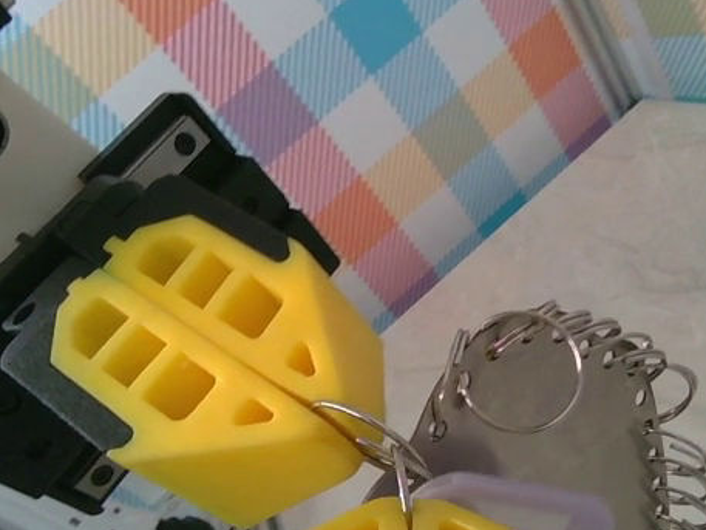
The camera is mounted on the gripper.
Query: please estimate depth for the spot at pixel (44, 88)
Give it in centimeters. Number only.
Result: 67.9
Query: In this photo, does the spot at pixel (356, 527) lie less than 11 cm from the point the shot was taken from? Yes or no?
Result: yes
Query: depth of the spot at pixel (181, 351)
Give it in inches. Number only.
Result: 4.3
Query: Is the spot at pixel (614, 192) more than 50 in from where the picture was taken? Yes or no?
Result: no
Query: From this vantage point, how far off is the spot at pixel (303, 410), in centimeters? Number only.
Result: 10.0
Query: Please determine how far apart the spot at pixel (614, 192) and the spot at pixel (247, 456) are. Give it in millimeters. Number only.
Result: 701
